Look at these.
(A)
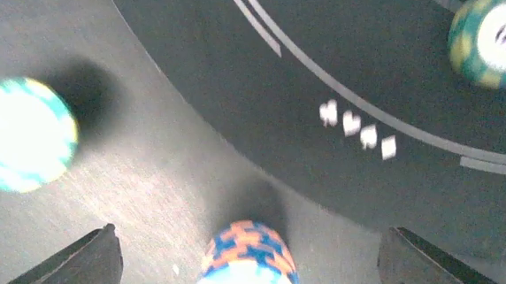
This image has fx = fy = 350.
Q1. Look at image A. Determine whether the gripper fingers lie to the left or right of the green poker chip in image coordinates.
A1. right

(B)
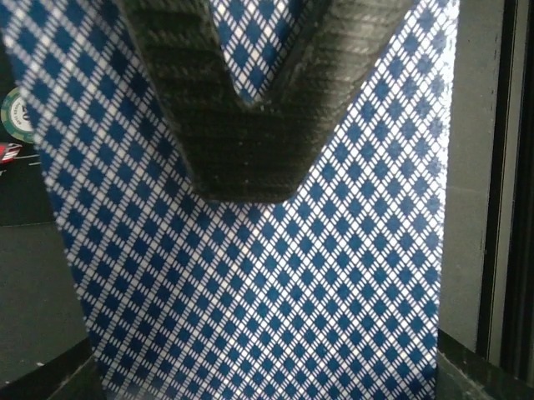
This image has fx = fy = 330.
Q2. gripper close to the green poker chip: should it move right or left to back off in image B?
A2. right

